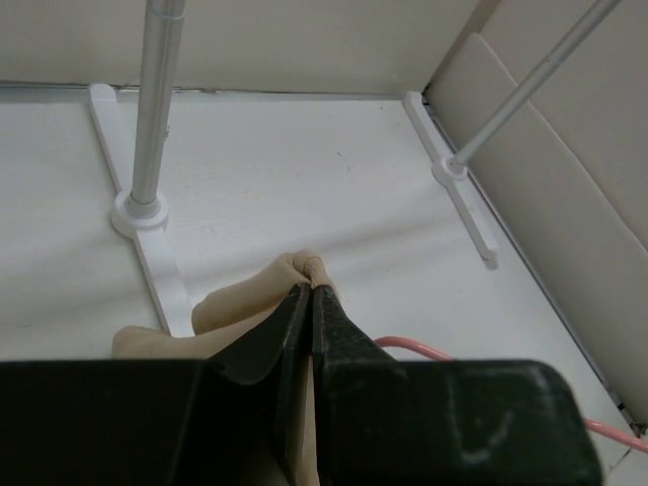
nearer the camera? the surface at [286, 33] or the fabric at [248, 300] fabric at [248, 300]
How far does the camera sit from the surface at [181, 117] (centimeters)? 54.7
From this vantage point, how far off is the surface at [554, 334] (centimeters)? 64.1
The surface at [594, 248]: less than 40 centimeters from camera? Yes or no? No
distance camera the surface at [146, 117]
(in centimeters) 32.2
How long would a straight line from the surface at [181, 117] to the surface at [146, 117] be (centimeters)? 24.3
